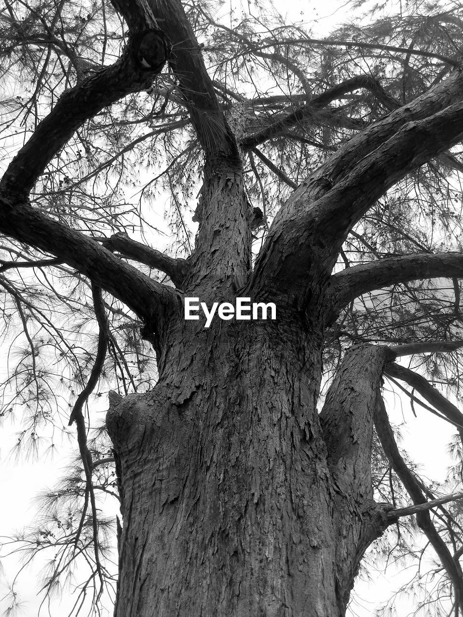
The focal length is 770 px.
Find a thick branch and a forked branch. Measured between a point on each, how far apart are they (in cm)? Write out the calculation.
Thick branch: pixel (353, 454), depth ≈ 299.9 cm
Forked branch: pixel (147, 256), depth ≈ 382.7 cm
Offset across the image ≈ 122.5 cm
Depth offset = 382.7 - 299.9 = 82.8 cm
Distance = √(offset across the image² + depth offset²) = √(122.5² + 82.8²) = 147.9 cm
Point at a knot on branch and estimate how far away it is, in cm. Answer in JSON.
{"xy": [150, 49], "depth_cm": 280.4}
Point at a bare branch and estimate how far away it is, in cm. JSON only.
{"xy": [81, 425], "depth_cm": 393.1}
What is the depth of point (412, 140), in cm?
321.1
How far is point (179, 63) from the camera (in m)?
4.00
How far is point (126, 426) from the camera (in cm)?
289.5
